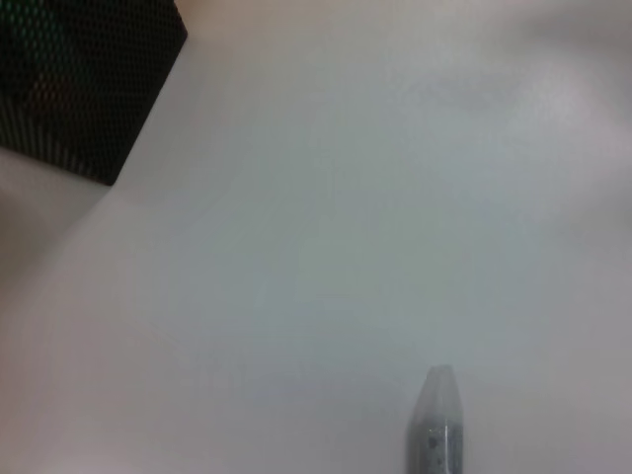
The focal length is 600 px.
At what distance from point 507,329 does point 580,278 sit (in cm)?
3.1

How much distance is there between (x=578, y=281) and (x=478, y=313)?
36mm

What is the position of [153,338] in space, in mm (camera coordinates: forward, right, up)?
(210, -54, -34)

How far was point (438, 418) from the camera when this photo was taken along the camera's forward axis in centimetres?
19.7

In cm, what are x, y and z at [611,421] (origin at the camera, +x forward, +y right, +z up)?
(19.4, 9.7, -5.8)

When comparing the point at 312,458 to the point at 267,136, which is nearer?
the point at 312,458

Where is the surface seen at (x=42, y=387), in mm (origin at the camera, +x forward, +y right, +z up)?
(208, -91, -51)

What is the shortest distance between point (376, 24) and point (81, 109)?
0.117 m

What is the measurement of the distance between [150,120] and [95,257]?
5.6cm

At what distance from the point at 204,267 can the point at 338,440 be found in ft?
0.247

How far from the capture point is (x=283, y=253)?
0.215m

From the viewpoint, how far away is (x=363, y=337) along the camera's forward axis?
0.206 meters

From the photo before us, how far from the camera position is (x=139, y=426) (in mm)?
202

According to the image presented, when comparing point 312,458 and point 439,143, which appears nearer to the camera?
point 312,458

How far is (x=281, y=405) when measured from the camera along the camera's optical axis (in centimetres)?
20.1

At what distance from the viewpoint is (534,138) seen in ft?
0.726

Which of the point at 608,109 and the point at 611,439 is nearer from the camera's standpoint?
the point at 611,439

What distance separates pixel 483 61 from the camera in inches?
9.10

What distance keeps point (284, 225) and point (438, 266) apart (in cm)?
5.7

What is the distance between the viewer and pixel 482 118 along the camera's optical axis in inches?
8.84

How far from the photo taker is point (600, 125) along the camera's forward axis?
0.221m
